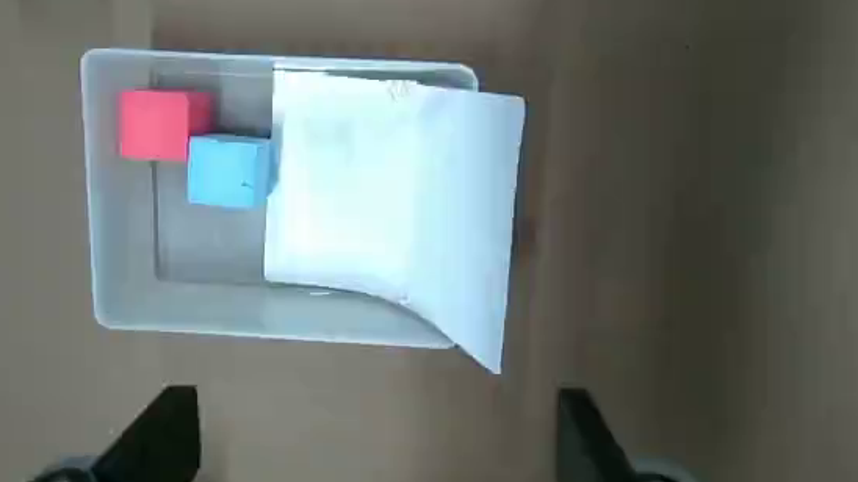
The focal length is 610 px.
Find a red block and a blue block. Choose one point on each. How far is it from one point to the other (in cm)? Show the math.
Red block: pixel (157, 121), depth ≈ 53.8 cm
Blue block: pixel (227, 165), depth ≈ 54.5 cm
Offset across the image ≈ 7.2 cm
Depth offset = 54.5 − 53.8 = 0.7 cm
Distance = √(offset across the image² + depth offset²) = √(7.2² + 0.7²) = 7.2 cm
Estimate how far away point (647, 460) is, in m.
0.65
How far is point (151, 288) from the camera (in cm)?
61.2
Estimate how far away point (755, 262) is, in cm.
60.9
